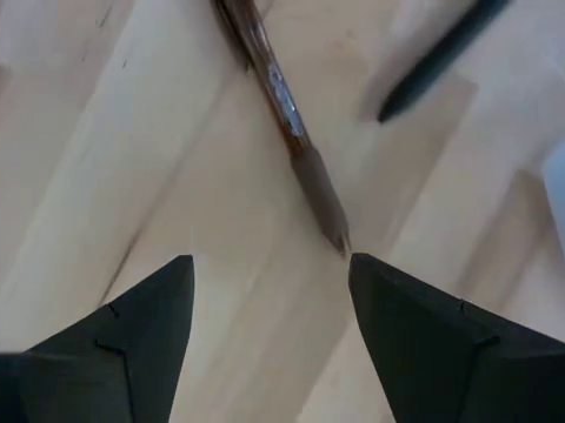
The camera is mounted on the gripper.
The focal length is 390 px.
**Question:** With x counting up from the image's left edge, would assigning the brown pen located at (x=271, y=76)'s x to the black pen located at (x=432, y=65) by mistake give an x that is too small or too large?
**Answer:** Too small

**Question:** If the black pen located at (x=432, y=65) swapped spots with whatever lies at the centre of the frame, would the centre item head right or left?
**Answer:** Right

